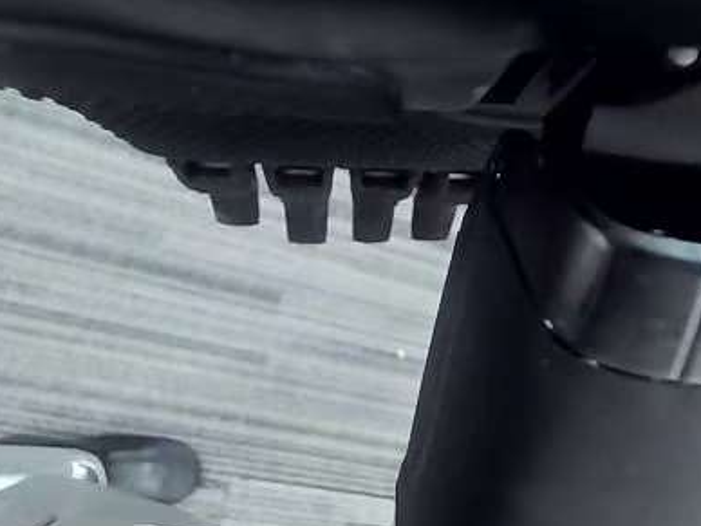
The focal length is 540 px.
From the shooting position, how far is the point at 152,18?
45 millimetres

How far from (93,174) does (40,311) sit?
0.138 meters

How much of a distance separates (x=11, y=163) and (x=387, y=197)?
0.524m

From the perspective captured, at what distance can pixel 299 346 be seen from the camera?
564 millimetres

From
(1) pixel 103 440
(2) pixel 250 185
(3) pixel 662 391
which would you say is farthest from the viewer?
(1) pixel 103 440

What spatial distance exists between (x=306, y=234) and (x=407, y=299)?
1.528 feet

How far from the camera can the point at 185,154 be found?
0.082m

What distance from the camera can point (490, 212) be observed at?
5.0 centimetres

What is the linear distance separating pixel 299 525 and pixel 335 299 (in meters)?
0.237

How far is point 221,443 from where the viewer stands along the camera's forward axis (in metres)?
0.528

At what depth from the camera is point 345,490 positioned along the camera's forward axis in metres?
0.551

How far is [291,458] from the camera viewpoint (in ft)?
1.785

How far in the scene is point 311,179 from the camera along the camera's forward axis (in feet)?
0.384

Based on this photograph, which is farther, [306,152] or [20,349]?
[20,349]

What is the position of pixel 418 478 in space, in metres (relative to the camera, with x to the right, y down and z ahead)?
(0.008, 0.025, 0.061)

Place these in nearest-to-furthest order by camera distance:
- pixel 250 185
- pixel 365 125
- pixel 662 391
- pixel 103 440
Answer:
pixel 662 391 → pixel 365 125 → pixel 250 185 → pixel 103 440

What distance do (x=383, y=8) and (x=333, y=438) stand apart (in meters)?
0.555

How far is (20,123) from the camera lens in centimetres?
53.7

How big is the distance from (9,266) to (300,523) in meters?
0.367

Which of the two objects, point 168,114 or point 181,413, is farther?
point 181,413

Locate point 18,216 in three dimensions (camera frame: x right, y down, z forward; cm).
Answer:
(-30.3, -4.1, 52.2)

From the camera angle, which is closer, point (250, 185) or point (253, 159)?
point (253, 159)

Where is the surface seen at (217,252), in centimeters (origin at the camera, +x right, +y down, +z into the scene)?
(-13.5, -1.0, 55.9)
